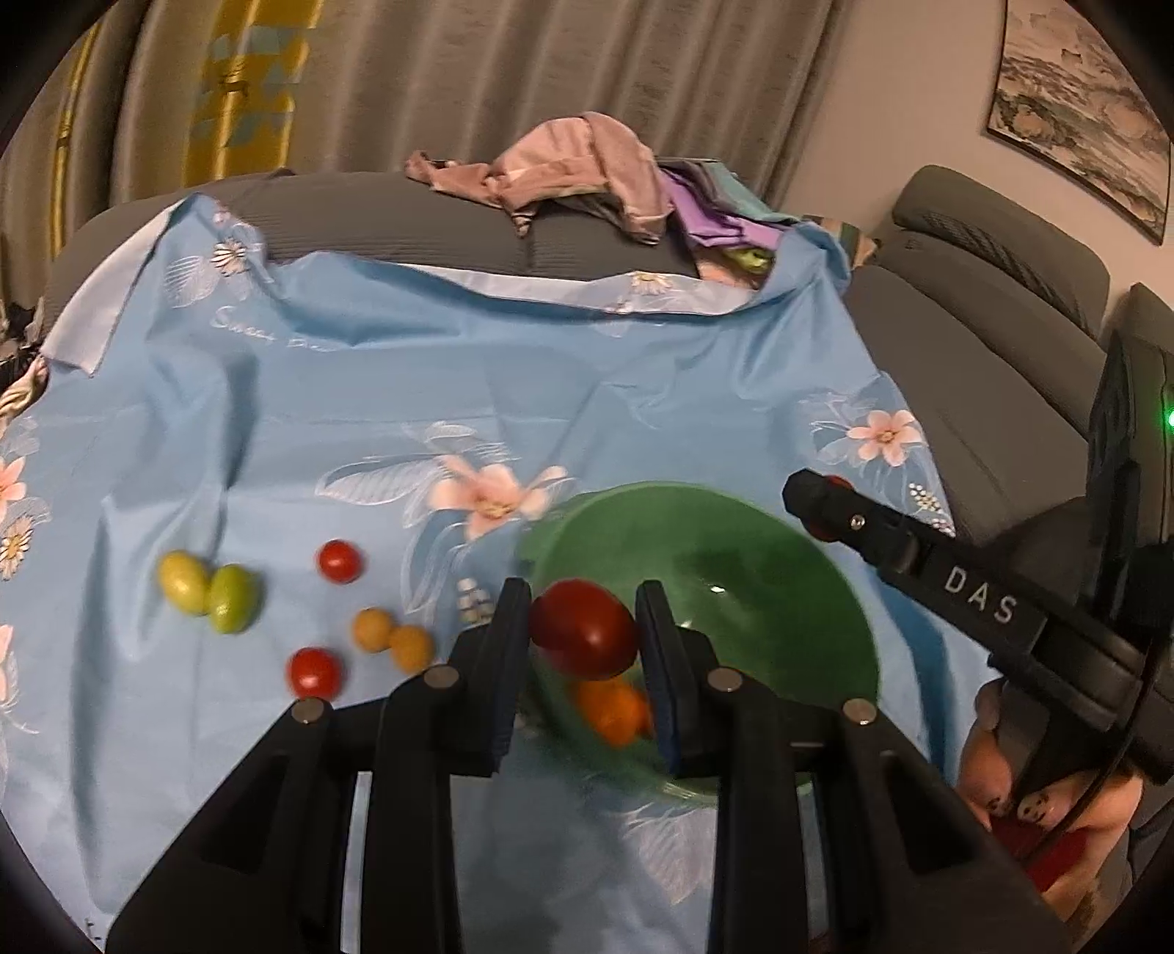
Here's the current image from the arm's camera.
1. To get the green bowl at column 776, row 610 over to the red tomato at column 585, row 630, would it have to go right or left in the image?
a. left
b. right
a. left
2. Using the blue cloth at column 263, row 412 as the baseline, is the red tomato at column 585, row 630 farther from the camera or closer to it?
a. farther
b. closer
b. closer
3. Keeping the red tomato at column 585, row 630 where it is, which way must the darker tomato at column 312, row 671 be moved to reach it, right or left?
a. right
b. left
a. right
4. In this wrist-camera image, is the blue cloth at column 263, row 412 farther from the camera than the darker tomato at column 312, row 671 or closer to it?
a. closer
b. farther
b. farther
